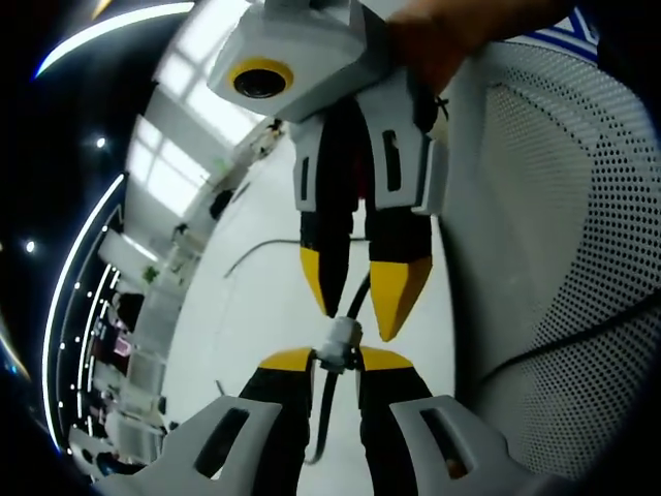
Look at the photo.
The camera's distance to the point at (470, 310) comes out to 8.0 inches.
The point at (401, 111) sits 2.9 inches from the camera.
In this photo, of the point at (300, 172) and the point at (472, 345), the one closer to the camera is the point at (300, 172).
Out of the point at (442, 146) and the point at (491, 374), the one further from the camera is the point at (491, 374).
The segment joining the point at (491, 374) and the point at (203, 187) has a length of 137.6 inches.
